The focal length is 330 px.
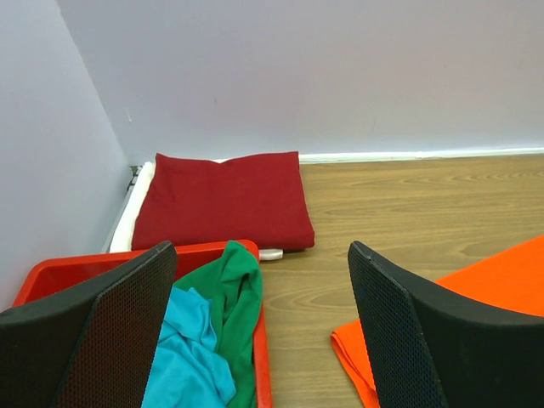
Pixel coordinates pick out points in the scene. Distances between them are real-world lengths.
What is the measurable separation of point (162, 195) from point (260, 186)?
163mm

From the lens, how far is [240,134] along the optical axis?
26.35 inches

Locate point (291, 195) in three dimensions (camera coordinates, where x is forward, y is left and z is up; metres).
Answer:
(0.550, -0.029, 0.021)

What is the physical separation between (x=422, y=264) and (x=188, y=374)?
0.354 metres

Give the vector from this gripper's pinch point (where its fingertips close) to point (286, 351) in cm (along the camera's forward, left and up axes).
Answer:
(26.0, -2.1, -15.8)

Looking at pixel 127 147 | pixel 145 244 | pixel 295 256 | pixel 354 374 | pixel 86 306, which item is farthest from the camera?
pixel 127 147

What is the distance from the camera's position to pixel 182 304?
1.308ft

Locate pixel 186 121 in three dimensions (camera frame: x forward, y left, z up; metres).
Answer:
(0.651, 0.172, 0.169)

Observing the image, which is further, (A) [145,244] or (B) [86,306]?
(A) [145,244]

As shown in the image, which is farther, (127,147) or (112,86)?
(127,147)

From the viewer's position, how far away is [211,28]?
0.534 meters

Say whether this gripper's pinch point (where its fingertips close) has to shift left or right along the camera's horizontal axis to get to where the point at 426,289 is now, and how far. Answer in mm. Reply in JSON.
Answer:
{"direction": "right", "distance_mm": 48}

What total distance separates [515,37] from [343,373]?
1.940ft

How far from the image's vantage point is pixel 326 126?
65.6cm

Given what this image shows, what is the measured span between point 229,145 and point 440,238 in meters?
0.431

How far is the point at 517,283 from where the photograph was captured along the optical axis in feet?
1.500

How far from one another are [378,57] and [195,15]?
308mm

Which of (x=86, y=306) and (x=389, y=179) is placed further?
(x=389, y=179)

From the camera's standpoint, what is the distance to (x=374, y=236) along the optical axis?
1.744 feet

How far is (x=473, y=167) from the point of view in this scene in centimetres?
64.7

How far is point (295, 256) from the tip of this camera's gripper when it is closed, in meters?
0.369

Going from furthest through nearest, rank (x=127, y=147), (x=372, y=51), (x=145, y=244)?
(x=127, y=147) → (x=372, y=51) → (x=145, y=244)

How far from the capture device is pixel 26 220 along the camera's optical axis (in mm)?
426

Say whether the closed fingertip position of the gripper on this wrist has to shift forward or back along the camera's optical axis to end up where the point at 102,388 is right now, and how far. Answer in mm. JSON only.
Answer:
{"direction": "back", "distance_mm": 60}

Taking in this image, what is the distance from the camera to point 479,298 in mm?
444

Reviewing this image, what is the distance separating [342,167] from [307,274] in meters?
0.265

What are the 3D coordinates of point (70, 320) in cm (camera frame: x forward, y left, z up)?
(7.5, 4.6, -2.6)
